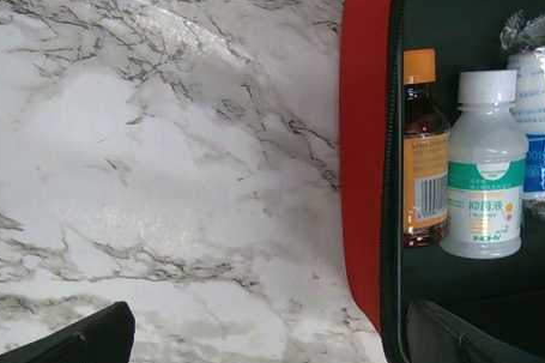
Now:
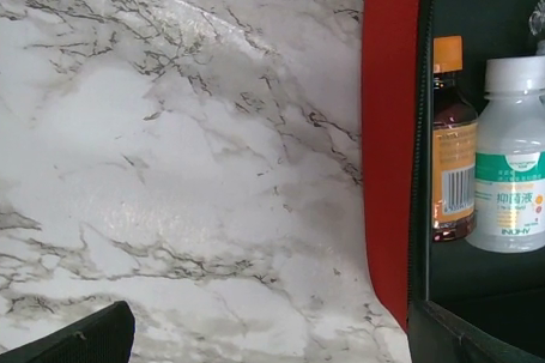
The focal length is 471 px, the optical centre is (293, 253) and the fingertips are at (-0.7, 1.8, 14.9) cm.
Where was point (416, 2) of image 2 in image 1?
[386, 16]
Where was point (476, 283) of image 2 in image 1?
[450, 288]
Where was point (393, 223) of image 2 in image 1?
[367, 228]
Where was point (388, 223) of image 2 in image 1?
[362, 228]
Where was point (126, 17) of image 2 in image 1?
[110, 24]
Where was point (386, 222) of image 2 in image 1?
[360, 227]
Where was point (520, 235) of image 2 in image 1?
[491, 242]
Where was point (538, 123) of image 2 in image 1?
[508, 134]
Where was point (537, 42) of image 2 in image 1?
[508, 56]
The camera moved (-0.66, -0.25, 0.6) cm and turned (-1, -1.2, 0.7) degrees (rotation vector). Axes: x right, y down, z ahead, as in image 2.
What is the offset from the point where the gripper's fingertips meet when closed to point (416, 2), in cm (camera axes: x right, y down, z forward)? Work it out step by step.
Same point in image 1: (386, 16)
Lens distortion: small
With the camera's turn undone = (386, 16) rotated by (1, 1.2, -0.7) degrees = (394, 3)
Disparity in x = 394 - 416 = -22 px
Pixels from centre = 394 - 293 = 101 px
Depth = (focal length · move right - pixels from centre · move ahead) / disparity = (471 · (-0.66) - 101 · 0.6) / (-22) = (-310.86 - 60.6) / (-22) = -371.46 / (-22) = 16.9 cm
Right of the camera = (x - centre x) · depth / focal length = (416 - 293) · 16.9 / 471 = 4.4 cm
Down from the camera = (y - centre y) · depth / focal length = (2 - 253) · 16.9 / 471 = -9.0 cm
Offset = (right, down, depth) - fingertips = (4.4, -9.0, 16.9) - (-0.7, 1.8, 14.9) = (5.1, -10.8, 2.0) cm
Between the fingers? no
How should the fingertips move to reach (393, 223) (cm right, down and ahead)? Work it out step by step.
Same point in image 1: (367, 228)
Lens distortion: small
With the camera's turn undone = (367, 228) rotated by (1, 1.2, -0.7) degrees = (377, 219)
Disparity in x = 377 - 393 = -16 px
Pixels from centre = 377 - 293 = 84 px
Depth = (focal length · move right - pixels from centre · move ahead) / disparity = (471 · (-0.66) - 84 · 0.6) / (-16) = (-310.86 - 50.4) / (-16) = -361.26 / (-16) = 22.6 cm
Right of the camera = (x - centre x) · depth / focal length = (393 - 293) · 22.6 / 471 = 4.8 cm
Down from the camera = (y - centre y) · depth / focal length = (223 - 253) · 22.6 / 471 = -1.4 cm
Offset = (right, down, depth) - fingertips = (4.8, -1.4, 22.6) - (-0.7, 1.8, 14.9) = (5.5, -3.2, 7.7) cm
Between the fingers? no
